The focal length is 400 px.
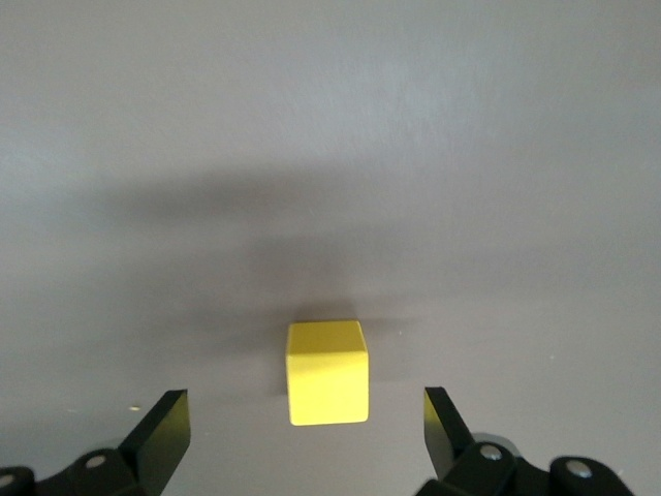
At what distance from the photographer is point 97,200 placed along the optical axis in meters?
0.255

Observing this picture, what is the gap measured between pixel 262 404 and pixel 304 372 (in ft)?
0.251

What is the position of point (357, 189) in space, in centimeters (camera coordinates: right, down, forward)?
(1.6, -3.9, 26.0)

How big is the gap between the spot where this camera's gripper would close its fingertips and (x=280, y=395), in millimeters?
144

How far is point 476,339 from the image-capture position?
0.291 metres

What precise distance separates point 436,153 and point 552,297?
0.135m

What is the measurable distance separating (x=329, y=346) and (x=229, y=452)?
0.447 feet

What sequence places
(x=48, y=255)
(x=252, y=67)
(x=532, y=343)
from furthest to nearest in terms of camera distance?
(x=532, y=343)
(x=48, y=255)
(x=252, y=67)

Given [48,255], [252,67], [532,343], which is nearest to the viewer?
[252,67]

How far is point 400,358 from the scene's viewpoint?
0.293 metres

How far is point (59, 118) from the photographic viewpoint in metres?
0.241

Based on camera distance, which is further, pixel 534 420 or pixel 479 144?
pixel 534 420

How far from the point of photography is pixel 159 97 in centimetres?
24.1

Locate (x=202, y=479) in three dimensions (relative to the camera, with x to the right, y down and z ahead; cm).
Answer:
(-10.3, 18.2, 31.3)

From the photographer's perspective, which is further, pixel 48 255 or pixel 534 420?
pixel 534 420

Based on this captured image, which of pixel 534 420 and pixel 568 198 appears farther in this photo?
pixel 534 420

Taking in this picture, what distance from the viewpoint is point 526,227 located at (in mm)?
271

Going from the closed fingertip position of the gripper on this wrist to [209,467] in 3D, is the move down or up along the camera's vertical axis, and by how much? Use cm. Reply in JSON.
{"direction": "down", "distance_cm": 11.1}

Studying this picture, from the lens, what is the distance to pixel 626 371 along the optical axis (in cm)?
30.3

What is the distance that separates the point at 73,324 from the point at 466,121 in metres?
0.297

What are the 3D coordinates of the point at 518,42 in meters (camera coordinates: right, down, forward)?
(0.113, -0.126, 0.241)

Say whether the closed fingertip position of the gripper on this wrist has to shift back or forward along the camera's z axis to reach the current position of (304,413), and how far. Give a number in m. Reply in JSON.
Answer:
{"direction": "forward", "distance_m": 0.087}

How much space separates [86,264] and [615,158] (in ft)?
1.175

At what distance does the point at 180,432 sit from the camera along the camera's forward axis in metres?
0.141

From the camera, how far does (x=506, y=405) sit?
12.06 inches

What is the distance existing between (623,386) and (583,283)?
0.318 ft

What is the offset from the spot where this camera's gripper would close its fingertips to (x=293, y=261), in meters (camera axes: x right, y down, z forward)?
(-0.016, -0.051, 0.107)
